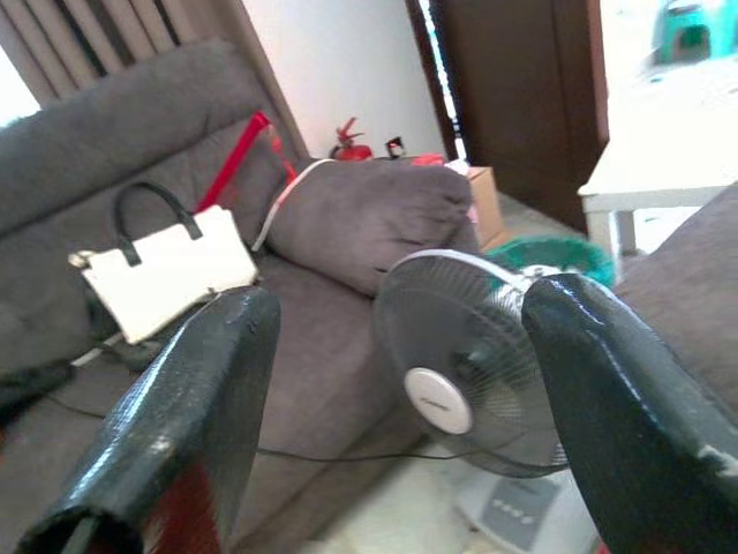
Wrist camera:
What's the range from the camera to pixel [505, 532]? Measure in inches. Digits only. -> 30.2
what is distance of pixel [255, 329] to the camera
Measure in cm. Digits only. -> 8.3
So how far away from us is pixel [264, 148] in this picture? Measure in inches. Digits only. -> 42.5
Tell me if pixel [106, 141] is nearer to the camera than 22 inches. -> No
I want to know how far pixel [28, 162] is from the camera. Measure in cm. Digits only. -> 93.7
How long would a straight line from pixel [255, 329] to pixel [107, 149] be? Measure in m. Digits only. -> 1.087
